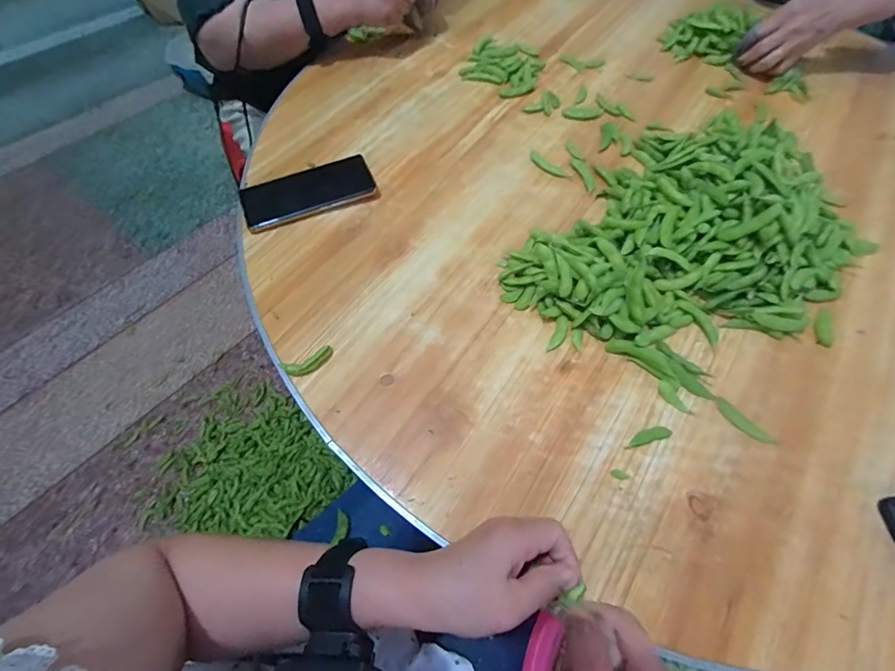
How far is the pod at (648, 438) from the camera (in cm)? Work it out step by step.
Opposite edges: (624, 446), (672, 432)
Actual size across the view ~ 4.6 cm
Size in pixels = sqrt((672 - 624)**2 + (446 - 432)**2) = 50 px
Focal length ~ 420 px
Distance from the camera = focal length * actual size / size in pixels = 420 * 4.6 / 50 = 38.6 cm
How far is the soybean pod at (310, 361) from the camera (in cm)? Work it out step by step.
Opposite edges: (285, 372), (333, 352)
Actual size across the view ~ 5.3 cm
Size in pixels = sqrt((333 - 285)**2 + (372 - 352)**2) = 52 px
Distance from the camera = focal length * actual size / size in pixels = 420 * 5.3 / 52 = 42.8 cm
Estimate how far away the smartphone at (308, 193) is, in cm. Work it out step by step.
Opposite edges: (243, 213), (371, 173)
Actual size across the view ~ 17.0 cm
Size in pixels = sqrt((371 - 243)**2 + (213 - 173)**2) = 134 px
Distance from the camera = focal length * actual size / size in pixels = 420 * 17.0 / 134 = 53.3 cm
